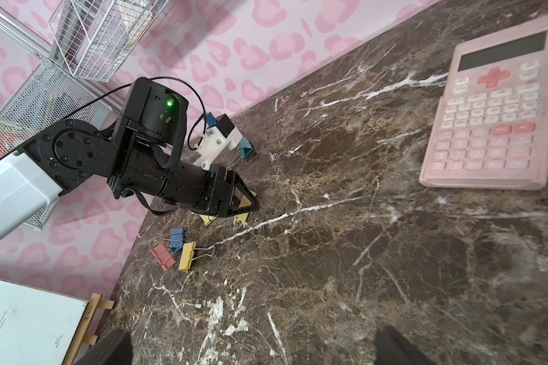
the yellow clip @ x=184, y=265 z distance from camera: 473 mm.
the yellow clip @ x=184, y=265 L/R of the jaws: Left.
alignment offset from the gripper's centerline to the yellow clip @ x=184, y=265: Left: 122 mm; down: 227 mm.
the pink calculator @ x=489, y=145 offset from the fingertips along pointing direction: 153 mm.
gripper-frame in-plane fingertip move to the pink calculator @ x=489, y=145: Right: 205 mm; up: 29 mm.
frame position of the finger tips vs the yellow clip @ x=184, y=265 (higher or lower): Lower.
